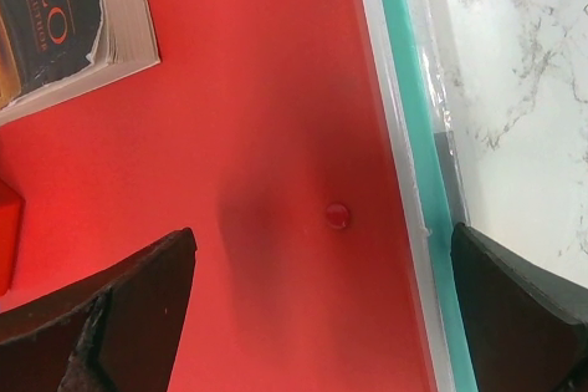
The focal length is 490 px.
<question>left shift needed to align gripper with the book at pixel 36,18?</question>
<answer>yes</answer>
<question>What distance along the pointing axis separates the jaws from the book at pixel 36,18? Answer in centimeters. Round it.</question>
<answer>7 cm</answer>
